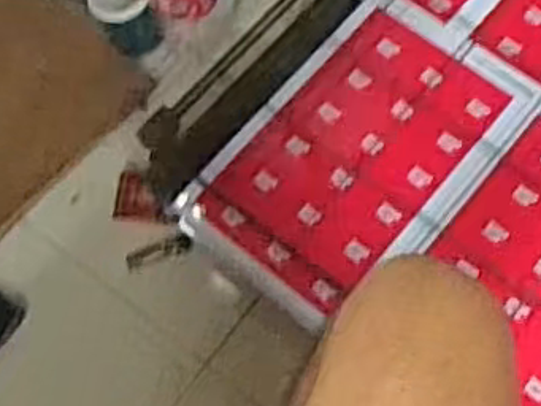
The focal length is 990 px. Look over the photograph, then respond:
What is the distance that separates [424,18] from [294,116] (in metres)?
0.186

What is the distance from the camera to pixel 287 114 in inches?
42.10

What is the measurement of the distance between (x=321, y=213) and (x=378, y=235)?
0.064 meters

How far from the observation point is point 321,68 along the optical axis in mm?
1079

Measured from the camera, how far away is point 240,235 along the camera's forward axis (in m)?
1.008

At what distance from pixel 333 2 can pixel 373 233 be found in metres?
0.290

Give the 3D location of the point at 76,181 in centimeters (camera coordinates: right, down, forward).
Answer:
(-24.0, -2.9, 127.4)

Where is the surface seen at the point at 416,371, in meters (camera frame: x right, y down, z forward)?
(0.083, 0.094, 0.559)

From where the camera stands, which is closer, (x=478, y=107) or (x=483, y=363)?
(x=483, y=363)

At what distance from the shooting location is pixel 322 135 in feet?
3.444

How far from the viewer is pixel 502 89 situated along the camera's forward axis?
1.037 metres

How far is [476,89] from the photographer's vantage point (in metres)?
1.042

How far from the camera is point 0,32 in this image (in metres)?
1.351

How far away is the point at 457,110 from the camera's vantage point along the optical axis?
1.034 metres

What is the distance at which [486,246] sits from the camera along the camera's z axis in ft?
3.178

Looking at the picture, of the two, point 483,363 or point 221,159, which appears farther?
point 221,159

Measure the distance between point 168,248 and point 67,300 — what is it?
0.436 feet

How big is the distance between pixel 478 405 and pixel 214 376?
66.5 centimetres

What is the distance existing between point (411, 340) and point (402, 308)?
23mm

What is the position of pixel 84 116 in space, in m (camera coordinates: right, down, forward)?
(-0.235, -0.113, 1.295)
